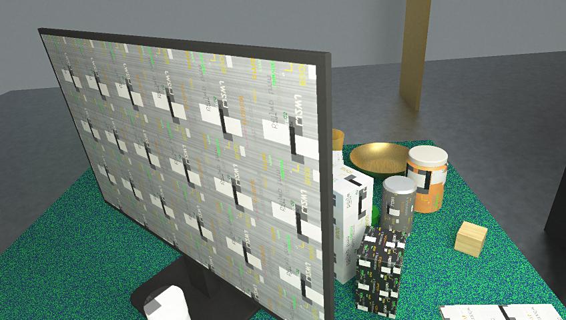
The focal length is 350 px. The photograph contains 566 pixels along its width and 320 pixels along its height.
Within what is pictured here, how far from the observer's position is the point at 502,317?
55.8 centimetres

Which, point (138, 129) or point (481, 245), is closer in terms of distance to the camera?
point (138, 129)

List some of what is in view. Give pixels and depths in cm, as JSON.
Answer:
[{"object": "can", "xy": [398, 204], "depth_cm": 69.9}, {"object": "jar", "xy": [427, 176], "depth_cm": 76.0}, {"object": "cube", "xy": [470, 239], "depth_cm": 67.5}, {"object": "bowl", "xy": [380, 159], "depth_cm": 103.9}]

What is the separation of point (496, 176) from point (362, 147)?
1.728 m

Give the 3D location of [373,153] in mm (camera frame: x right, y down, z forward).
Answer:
(268, -19, 1049)

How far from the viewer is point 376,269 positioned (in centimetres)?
54.6

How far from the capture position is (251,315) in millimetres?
601

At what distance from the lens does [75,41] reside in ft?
1.718

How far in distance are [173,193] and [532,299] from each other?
2.012 ft

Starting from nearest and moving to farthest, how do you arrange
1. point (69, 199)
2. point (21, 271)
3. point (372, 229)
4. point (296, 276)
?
point (296, 276) → point (372, 229) → point (21, 271) → point (69, 199)

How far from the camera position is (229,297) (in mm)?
634

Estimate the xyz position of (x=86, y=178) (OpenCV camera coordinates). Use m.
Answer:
(-0.603, 0.056, 1.088)

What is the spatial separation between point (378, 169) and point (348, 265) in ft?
1.365

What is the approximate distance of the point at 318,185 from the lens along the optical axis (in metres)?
0.319

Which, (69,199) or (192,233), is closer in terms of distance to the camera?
(192,233)

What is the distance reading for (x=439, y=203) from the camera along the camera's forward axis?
802 mm

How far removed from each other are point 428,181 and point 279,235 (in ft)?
1.615

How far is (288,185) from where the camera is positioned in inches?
13.61
